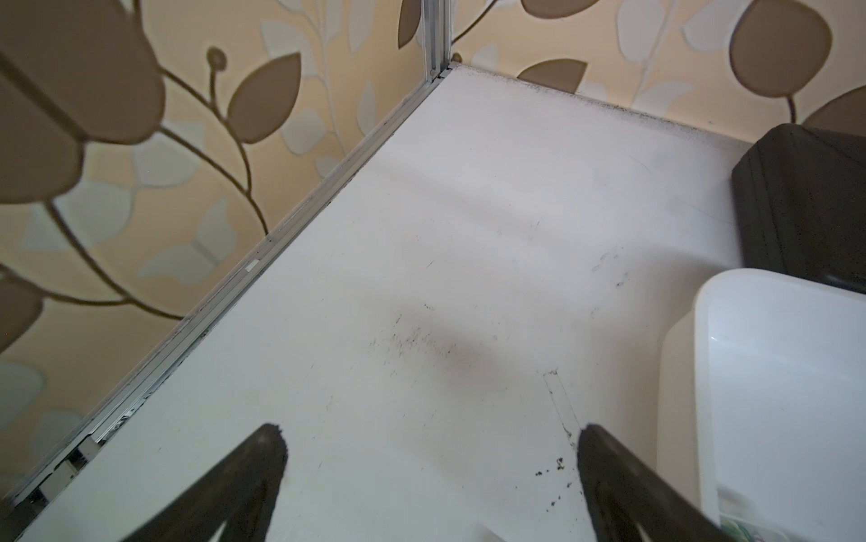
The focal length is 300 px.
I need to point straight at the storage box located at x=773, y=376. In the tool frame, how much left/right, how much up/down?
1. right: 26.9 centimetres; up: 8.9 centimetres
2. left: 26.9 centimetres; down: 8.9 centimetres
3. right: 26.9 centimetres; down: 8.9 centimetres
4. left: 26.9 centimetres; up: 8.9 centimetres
3.

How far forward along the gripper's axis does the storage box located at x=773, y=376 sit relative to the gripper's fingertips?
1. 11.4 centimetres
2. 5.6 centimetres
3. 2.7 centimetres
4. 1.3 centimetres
1.

